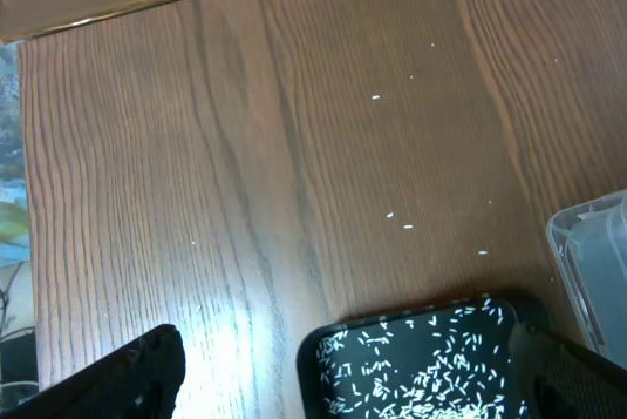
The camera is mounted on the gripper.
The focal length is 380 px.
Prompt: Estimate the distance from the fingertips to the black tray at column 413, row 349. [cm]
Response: 23.7 centimeters

